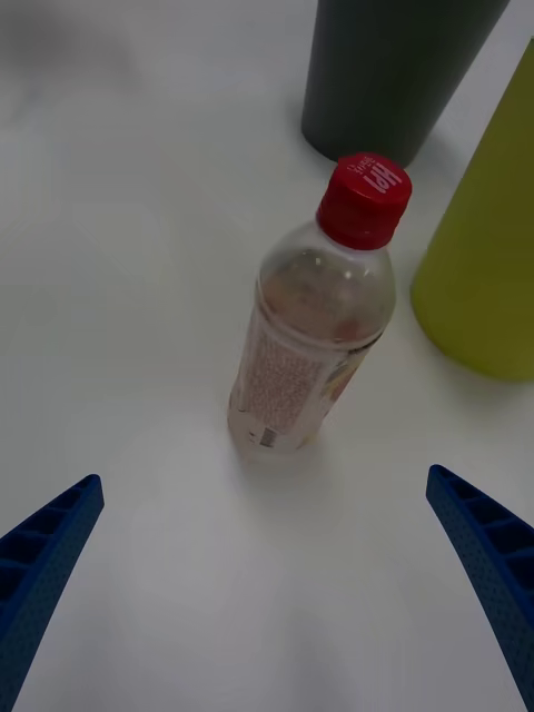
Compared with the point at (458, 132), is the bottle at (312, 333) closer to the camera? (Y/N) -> Y
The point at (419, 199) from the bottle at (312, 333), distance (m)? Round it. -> 0.40m
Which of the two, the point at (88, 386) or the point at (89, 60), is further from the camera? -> That's the point at (89, 60).
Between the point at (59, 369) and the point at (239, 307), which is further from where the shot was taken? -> The point at (239, 307), by depth.
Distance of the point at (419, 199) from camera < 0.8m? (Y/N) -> Y
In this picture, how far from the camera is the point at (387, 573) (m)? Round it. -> It's roughly 0.28m from the lens.
